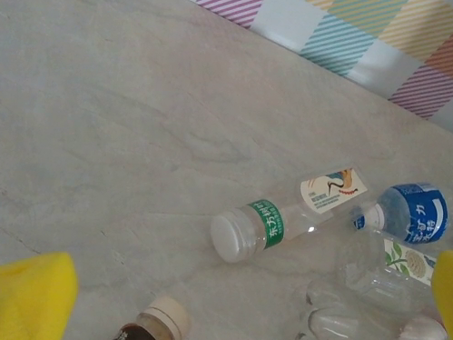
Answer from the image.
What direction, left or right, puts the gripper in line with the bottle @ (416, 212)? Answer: right
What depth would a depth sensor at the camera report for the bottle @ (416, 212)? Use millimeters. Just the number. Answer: 361
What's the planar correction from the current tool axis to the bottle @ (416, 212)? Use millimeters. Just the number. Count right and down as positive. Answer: [168, 156]
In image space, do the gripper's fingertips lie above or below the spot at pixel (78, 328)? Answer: above
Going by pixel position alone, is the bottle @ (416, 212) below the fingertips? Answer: no
